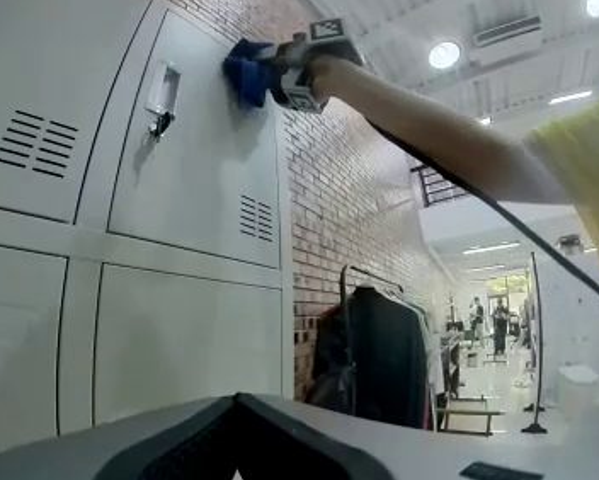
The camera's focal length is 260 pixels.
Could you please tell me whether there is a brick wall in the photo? Yes, there is.
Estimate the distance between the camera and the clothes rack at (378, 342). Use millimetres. 1094
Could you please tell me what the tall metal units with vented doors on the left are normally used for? Storing belongings securely
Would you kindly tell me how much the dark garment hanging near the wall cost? I'm afraid the photo can't show what the garment cost.
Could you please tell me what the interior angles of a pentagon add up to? The interior angles of a simple pentagon add up to 540 degrees.
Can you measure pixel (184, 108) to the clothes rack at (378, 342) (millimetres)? 1127
